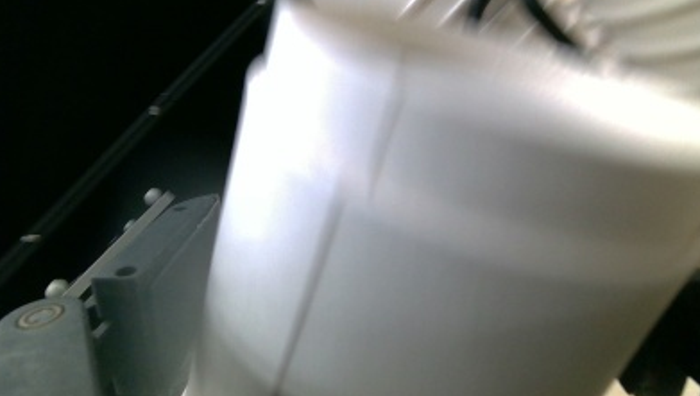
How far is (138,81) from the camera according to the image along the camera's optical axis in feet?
3.631

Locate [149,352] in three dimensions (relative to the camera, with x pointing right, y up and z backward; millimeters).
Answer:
(-35, -27, -67)

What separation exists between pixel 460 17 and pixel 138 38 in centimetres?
120.4

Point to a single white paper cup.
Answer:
[462, 246]

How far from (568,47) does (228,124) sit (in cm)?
127.5

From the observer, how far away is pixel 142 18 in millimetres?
1090

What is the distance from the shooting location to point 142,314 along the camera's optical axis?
0.205 ft

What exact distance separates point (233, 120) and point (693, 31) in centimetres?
131.3

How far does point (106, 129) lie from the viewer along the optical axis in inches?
41.14

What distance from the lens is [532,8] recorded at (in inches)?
5.04

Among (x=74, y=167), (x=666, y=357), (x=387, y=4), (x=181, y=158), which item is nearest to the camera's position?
(x=666, y=357)

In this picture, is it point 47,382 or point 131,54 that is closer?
point 47,382

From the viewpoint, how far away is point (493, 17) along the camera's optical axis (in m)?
0.154

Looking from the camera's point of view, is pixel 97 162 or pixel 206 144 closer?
pixel 97 162

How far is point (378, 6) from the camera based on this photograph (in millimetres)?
162

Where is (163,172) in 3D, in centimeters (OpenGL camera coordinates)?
(-57.2, 7.7, -117.9)

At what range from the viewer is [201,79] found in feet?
4.070

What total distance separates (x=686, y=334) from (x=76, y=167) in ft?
3.947
